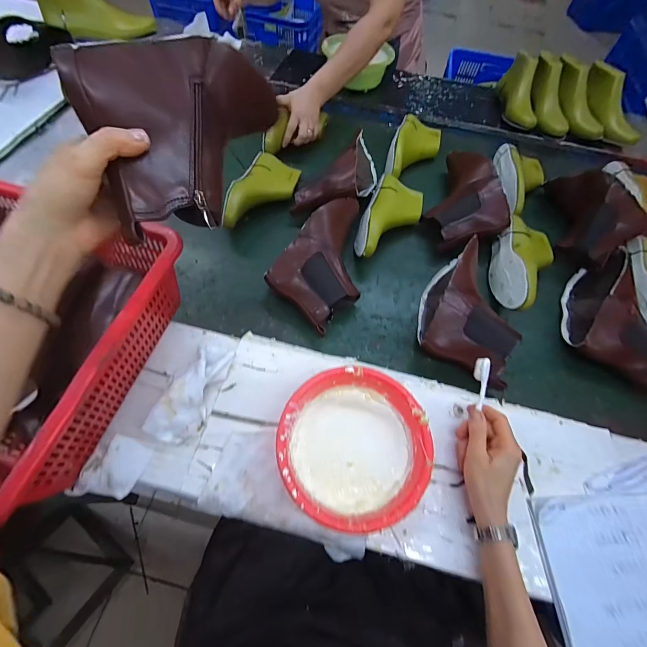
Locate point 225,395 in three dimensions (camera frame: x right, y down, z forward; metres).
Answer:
(-0.149, 0.109, 0.492)

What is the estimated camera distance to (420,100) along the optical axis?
927mm

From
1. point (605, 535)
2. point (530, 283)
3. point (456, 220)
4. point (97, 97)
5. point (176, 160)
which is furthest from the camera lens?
point (456, 220)

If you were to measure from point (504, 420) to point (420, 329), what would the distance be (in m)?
0.202

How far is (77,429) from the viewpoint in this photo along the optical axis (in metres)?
0.378

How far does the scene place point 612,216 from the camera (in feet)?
2.067

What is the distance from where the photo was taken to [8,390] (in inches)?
10.05

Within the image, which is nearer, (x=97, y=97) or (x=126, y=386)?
(x=97, y=97)

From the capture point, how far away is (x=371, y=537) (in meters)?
0.426

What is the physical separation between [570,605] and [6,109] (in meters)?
1.388

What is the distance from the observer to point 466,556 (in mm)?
423

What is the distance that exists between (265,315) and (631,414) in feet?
2.159

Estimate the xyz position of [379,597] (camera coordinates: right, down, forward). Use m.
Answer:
(0.080, 0.389, 0.461)

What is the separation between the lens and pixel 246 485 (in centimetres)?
44.1

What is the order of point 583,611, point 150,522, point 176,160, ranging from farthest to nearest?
point 150,522 > point 583,611 > point 176,160

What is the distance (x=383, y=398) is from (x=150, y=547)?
3.384 ft

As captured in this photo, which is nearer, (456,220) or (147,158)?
(147,158)

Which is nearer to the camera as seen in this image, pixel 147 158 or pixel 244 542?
pixel 147 158

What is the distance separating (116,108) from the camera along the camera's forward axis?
0.881 ft

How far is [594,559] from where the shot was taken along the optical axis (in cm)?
42.4

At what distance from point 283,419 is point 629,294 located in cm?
63.4

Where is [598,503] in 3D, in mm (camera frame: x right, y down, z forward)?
(386, 253, 456)

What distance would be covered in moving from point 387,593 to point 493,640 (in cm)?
15.7
